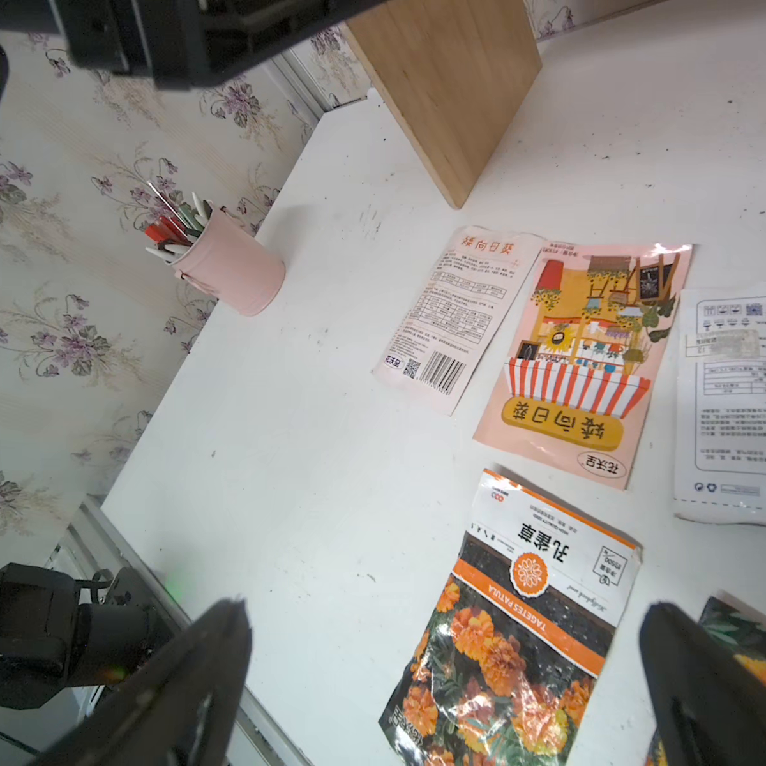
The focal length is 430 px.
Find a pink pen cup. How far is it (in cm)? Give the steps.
Position in the image: (228, 267)
Edges: (211, 295), (255, 241)
Size in pixels = √((255 - 211)² + (295 - 241)²) = 70 px
True size ≈ 8.7 cm
Distance = focal length × true size / size in pixels = 430 × 8.7 / 70 = 53.4 cm
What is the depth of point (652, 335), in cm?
29.8
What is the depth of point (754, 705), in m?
0.07
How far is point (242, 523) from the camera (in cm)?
43.6
